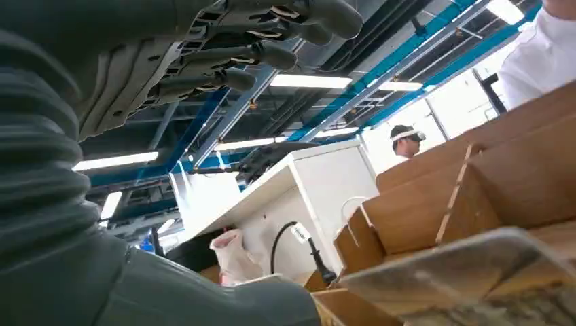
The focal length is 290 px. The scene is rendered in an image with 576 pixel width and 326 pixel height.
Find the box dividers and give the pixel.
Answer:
(475,184)

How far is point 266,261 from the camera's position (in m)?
0.94
